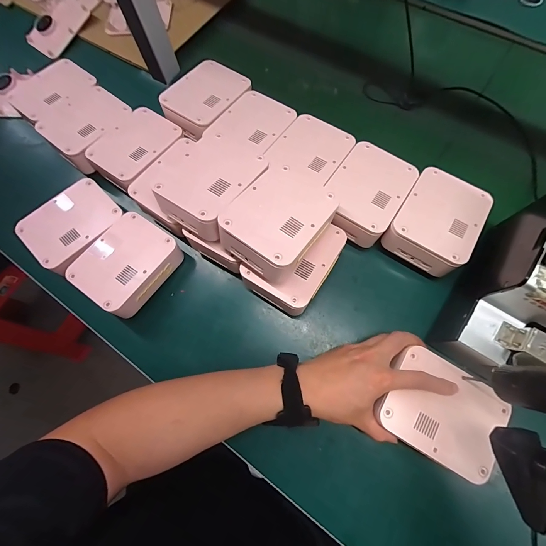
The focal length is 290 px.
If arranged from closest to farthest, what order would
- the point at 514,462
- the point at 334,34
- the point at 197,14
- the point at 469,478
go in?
the point at 514,462 → the point at 469,478 → the point at 197,14 → the point at 334,34

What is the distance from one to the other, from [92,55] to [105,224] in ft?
1.223

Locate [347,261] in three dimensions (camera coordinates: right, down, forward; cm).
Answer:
(10.9, -1.7, 41.9)

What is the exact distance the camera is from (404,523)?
344 millimetres

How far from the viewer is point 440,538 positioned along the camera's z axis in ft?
1.099

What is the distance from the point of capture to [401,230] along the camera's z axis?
1.168 ft

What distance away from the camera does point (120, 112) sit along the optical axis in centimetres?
46.1

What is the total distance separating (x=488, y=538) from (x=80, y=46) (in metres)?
0.982

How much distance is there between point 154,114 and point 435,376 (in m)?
0.537

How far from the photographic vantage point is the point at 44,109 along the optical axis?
460 mm

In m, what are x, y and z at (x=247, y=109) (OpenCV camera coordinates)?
(-0.040, -0.253, 0.444)

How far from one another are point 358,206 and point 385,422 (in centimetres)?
25.4

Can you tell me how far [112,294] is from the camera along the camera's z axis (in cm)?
37.1

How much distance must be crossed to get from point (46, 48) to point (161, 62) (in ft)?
0.863

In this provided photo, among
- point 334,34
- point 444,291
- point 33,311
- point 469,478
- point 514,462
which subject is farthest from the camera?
point 33,311

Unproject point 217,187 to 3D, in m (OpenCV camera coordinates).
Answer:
(-0.066, -0.101, 0.339)

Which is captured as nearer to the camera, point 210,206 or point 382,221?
point 210,206

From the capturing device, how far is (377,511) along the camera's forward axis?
34.8cm

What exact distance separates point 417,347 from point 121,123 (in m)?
0.535

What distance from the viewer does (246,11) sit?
0.598m

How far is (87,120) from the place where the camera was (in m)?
0.455

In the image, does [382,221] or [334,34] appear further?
[334,34]

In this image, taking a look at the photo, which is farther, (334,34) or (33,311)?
(33,311)
